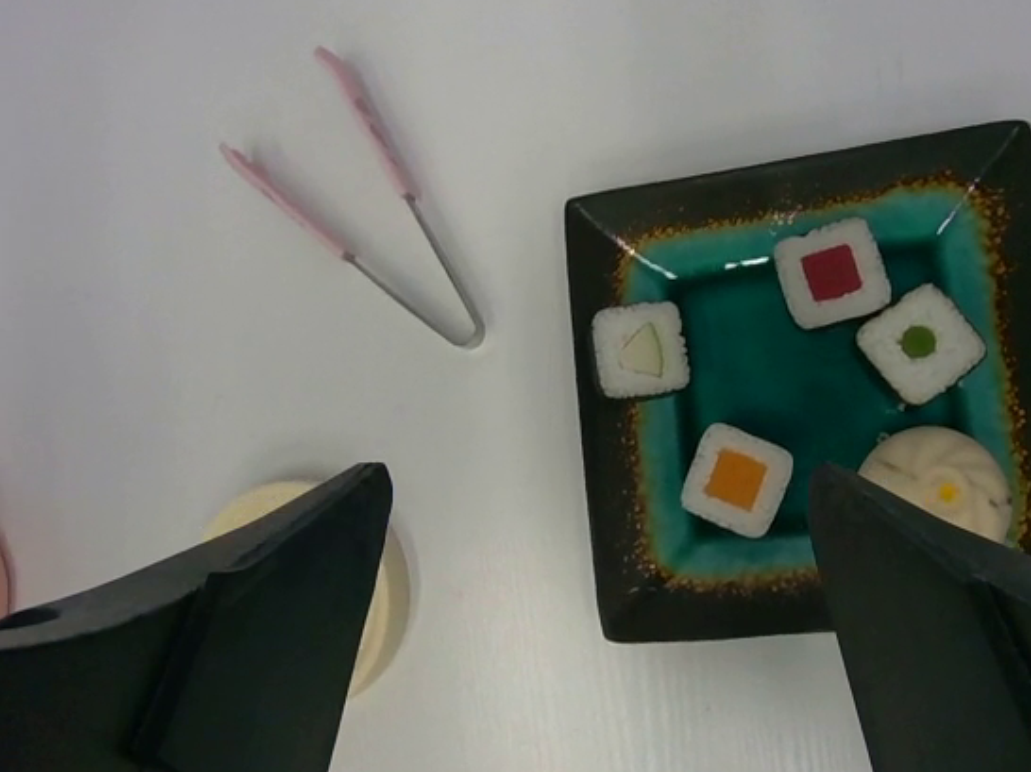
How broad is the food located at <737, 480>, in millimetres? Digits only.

39

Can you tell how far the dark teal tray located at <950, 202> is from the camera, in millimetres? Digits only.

320

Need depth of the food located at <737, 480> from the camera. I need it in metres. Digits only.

0.311

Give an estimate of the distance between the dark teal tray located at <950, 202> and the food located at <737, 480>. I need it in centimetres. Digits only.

15.3

